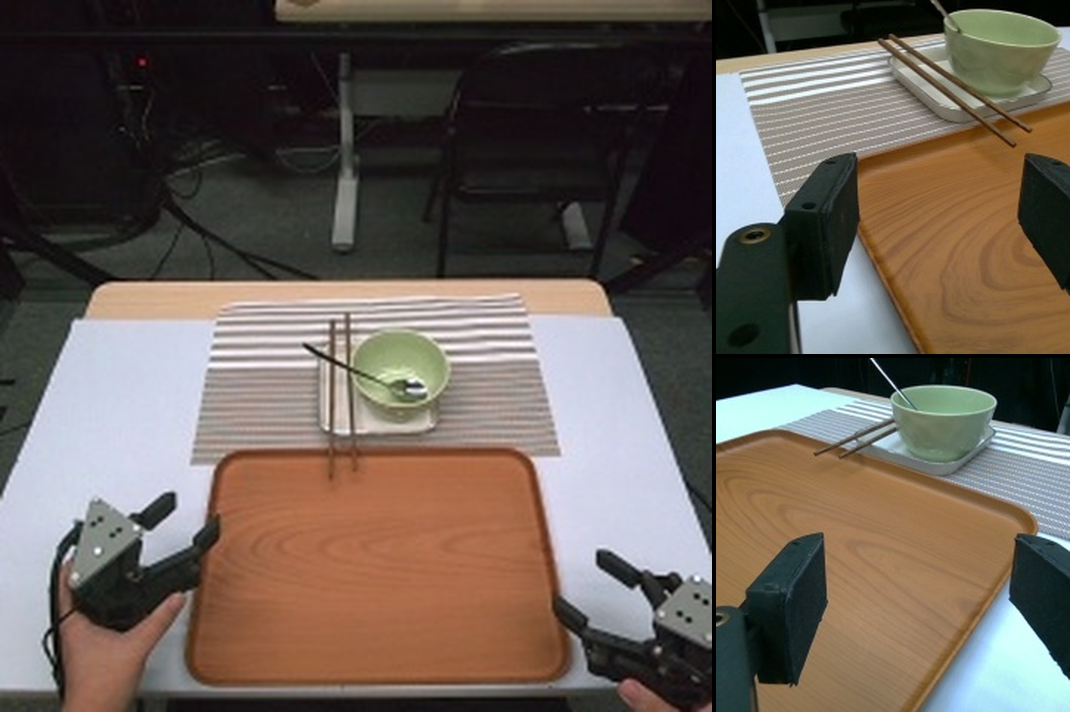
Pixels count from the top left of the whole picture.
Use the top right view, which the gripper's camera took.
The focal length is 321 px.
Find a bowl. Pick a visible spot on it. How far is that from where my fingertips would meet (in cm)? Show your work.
Where the fingertips would meet: at (947, 182), depth: about 11.2 cm
Bowl: at (1002, 46), depth: about 29.2 cm
Ahead = object depth - fingertip depth = 29.2 - 11.2 = 18.0 cm
Right of the fingertips: about 6.6 cm
Down from the fingertips: about -12.1 cm
Total distance = sqrt(ahead^2 + right^2 + down^2) = sqrt(18.0^2 + 6.6^2 + (-12.1)^2) = 22.7 cm
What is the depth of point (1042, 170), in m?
0.097
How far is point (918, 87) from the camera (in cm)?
32.8
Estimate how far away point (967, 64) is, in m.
0.326
